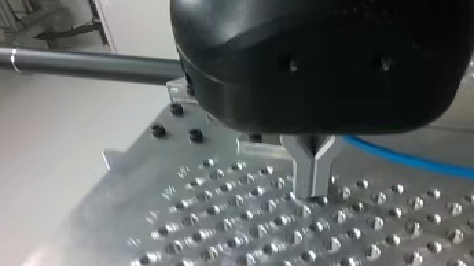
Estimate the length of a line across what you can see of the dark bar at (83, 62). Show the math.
Actual span ≈ 2.6 cm
Endpoints: (82, 76), (84, 53)
Span in pixels = sqrt((84 - 82)^2 + (76 - 53)^2) = 23 px
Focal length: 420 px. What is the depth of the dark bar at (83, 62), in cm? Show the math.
Depth = focal length * actual span / span in pixels = 420 * 2.6 / 23 = 47.5 cm
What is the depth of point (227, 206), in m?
0.243
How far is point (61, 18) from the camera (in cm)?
204.3
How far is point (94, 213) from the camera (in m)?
0.246
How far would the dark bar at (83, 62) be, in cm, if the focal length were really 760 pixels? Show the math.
Depth = focal length * actual span / span in pixels = 760 * 2.6 / 23 = 85.9 cm
